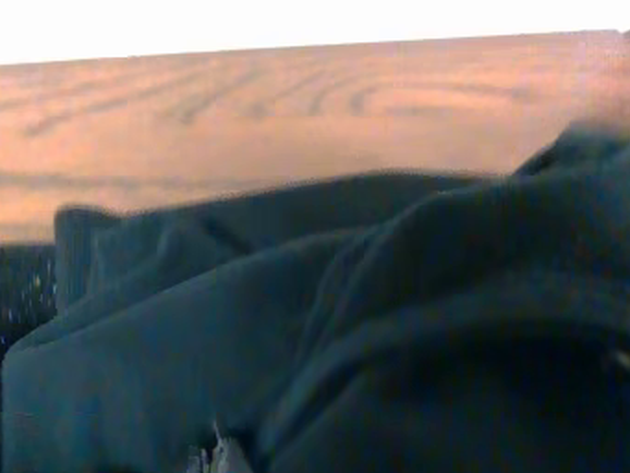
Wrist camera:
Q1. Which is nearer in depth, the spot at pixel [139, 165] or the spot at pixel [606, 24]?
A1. The spot at pixel [139, 165]

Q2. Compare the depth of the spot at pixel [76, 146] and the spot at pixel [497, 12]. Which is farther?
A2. The spot at pixel [497, 12]

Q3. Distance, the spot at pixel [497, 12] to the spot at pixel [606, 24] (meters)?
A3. 0.076 meters

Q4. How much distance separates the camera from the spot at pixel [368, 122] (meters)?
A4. 0.314 meters

